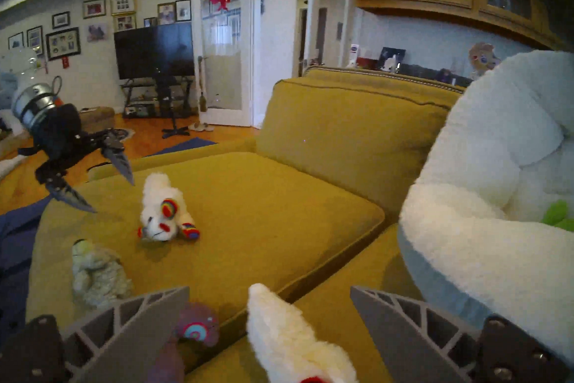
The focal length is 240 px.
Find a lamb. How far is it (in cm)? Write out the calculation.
Pixel: (293, 345)
Edge pixels: (264, 369), (334, 343)
Apparent size = √((334 − 264)² + (369 − 343)²) = 75 px
Real size ≈ 7.2 cm
Distance from the camera = focal length × real size / apparent size = 240 × 7.2 / 75 = 23.0 cm
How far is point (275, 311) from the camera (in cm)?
24.2
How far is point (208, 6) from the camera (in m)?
2.794
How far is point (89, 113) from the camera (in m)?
2.615
